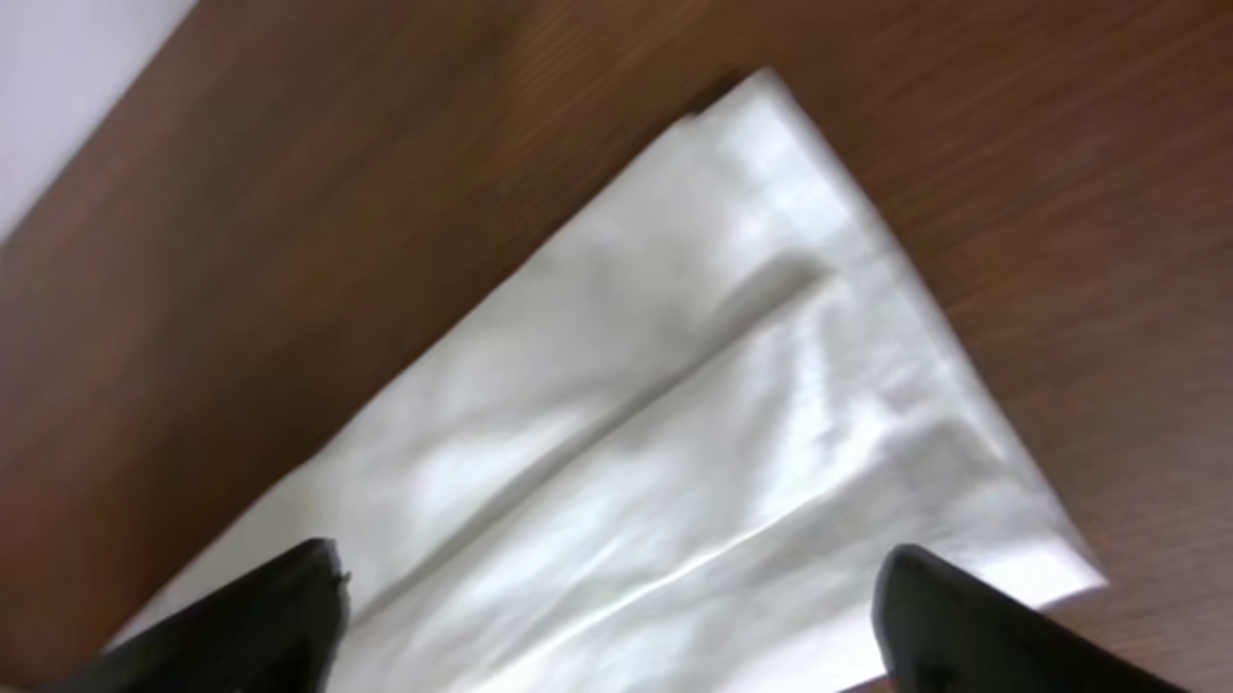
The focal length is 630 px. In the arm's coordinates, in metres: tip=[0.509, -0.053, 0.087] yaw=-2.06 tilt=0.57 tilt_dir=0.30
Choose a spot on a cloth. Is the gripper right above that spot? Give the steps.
Cloth: pixel (619, 497)
Spot straight below the gripper: (745, 455)
Gap right in the image ≈ -0.038 m
Gap up in the image ≈ -0.017 m
Image right, in the arm's axes = (cos(yaw), sin(yaw)) = (cos(-2.06), sin(-2.06)) = (-0.470, -0.883)
Image up, in the arm's axes = (-sin(yaw), cos(yaw)) = (0.883, -0.470)
Move = gap right * image right + gap up * image up = -0.038 * (-0.470, -0.883) + (-0.017) * (0.883, -0.470) = (0.003, 0.042) m
New position = tip + move = (0.509, -0.053) + (0.003, 0.042) = (0.512, -0.011) m
Length of the move = sqrt(0.003^2 + 0.042^2) = 0.042 m
Lined up (within 0.02 m)? 0.042 >= 0.02, so no
